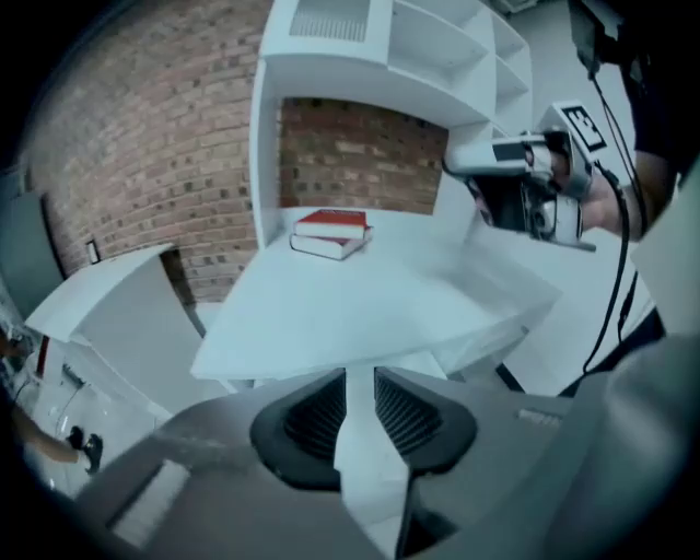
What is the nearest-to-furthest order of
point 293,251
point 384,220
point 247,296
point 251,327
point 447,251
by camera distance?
1. point 251,327
2. point 247,296
3. point 293,251
4. point 447,251
5. point 384,220

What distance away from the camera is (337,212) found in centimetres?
49.4

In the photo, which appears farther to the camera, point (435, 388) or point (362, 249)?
point (362, 249)

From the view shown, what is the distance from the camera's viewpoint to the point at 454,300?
28.3 cm

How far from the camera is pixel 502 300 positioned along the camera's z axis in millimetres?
294

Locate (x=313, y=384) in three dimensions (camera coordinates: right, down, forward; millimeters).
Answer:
(-22, 56, 81)

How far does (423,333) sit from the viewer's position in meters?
0.21

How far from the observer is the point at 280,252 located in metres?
0.40

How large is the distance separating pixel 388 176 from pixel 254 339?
76.0 cm

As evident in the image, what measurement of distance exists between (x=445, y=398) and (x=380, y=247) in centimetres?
44.7

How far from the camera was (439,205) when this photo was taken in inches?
25.97

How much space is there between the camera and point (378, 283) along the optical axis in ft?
1.02

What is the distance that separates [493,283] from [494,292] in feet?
0.17

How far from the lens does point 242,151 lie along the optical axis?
45.7 centimetres

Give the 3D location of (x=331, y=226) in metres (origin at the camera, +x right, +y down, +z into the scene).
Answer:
(-0.046, -0.123, 0.348)

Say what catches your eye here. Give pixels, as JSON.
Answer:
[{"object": "brick wall", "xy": [131, 142]}]

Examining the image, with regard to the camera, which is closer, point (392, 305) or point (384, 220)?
point (392, 305)

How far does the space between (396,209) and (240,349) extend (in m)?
0.79
